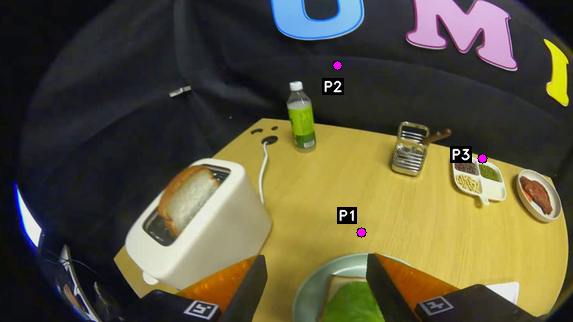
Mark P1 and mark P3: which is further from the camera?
Mark P3 sits farther back.
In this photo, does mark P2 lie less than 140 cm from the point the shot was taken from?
yes
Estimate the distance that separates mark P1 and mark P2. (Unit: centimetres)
I'd say 54.4 cm.
